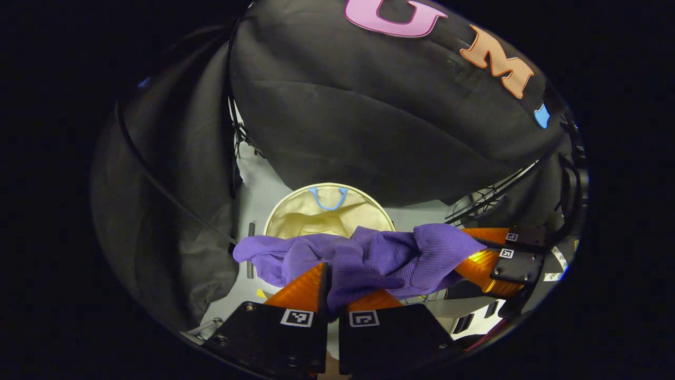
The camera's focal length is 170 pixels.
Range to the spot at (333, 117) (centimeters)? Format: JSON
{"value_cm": 47}
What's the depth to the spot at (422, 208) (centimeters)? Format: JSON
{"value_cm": 93}
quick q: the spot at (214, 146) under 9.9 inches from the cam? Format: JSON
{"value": false}
